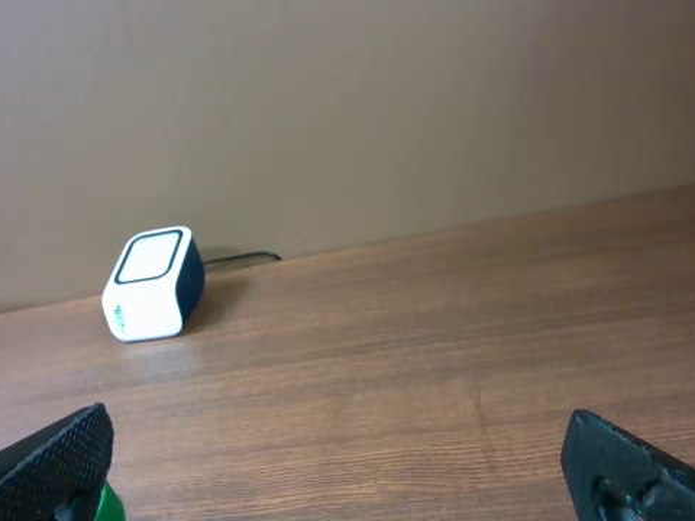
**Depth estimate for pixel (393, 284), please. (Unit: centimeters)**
Roughly 52.7 cm from the viewpoint.

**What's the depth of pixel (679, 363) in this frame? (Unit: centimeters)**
Depth: 34.0 cm.

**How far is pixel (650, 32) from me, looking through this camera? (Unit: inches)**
That's 20.6 in.

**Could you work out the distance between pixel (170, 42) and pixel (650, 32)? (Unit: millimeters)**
About 539 mm.

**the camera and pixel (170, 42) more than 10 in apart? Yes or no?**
Yes.

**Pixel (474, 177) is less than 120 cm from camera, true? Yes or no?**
Yes.

